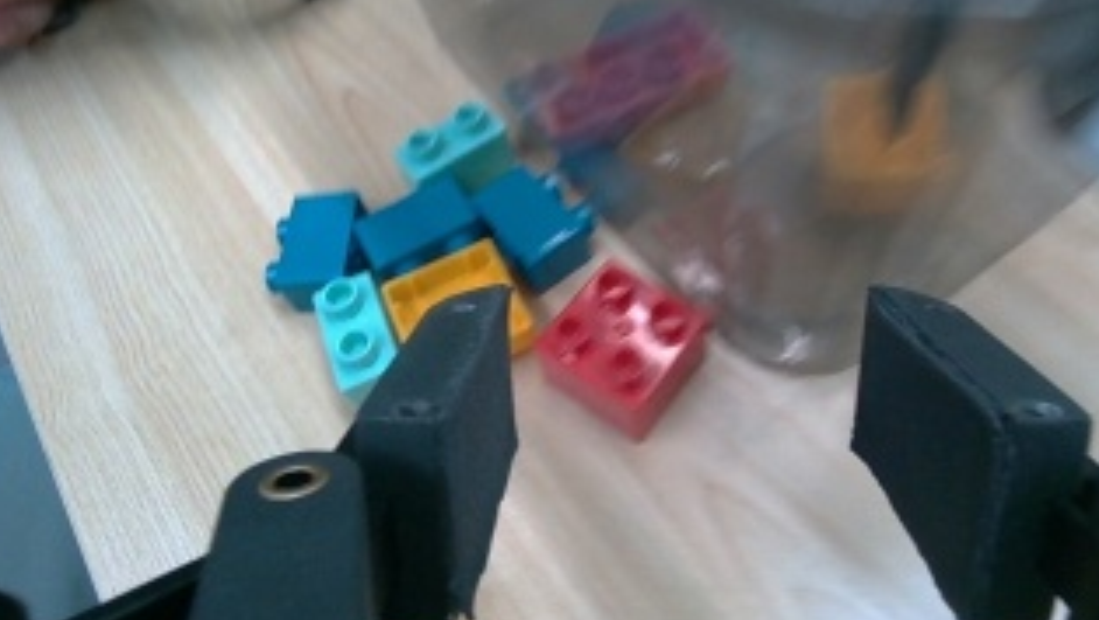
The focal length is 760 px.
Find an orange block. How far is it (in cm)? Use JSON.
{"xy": [880, 166], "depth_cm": 11.0}
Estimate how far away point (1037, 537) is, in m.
0.073
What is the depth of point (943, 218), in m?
0.139
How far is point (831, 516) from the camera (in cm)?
17.6
